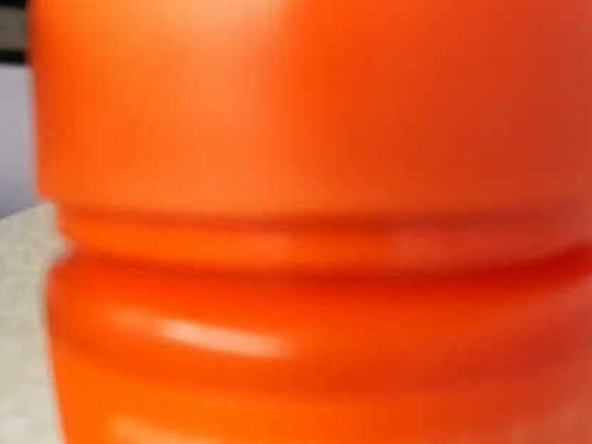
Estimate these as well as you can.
The camera's distance to pixel (x=52, y=255) comes out to 25.5 in.
Of pixel (x=16, y=302) and pixel (x=0, y=221), the shallower in depth is pixel (x=16, y=302).
The distance from pixel (x=16, y=302) to pixel (x=17, y=357) is 2.8 in.
